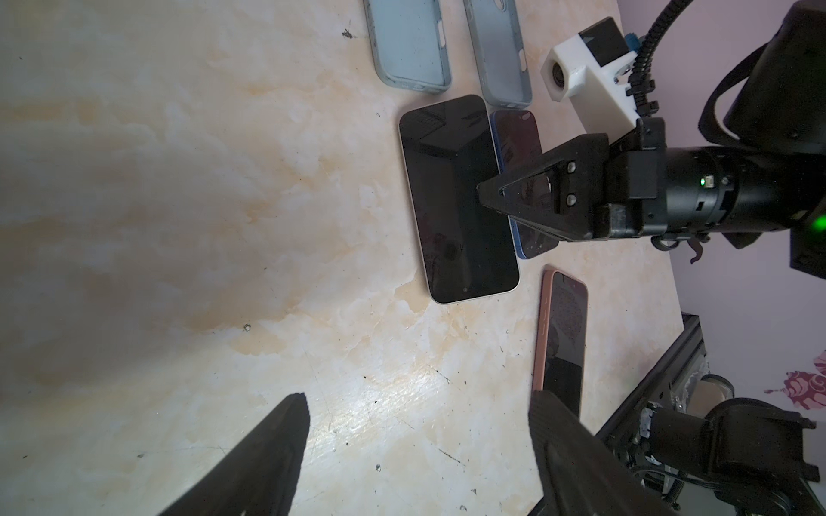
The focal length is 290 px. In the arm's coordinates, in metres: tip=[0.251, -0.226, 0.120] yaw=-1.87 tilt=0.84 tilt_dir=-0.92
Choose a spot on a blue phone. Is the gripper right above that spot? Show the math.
Blue phone: pixel (519, 139)
Spot straight below the gripper: (325, 359)
Error right in the picture ≈ 0.193 m
Error up in the picture ≈ 0.196 m
Picture right, in the arm's axes = (cos(yaw), sin(yaw)) = (cos(-1.87), sin(-1.87)) = (-0.295, -0.956)
Picture up, in the arm's axes = (-sin(yaw), cos(yaw)) = (0.956, -0.295)
Move = error right · picture right + error up · picture up = 0.193 · (-0.295, -0.956) + 0.196 · (0.956, -0.295) = (0.130, -0.242) m
New position = tip + move = (0.251, -0.226) + (0.130, -0.242) = (0.381, -0.468) m
Length of the move = √(0.130² + (-0.242)²) = 0.275 m
Lined up (within 0.02 m)? 0.275 ≥ 0.02, so no
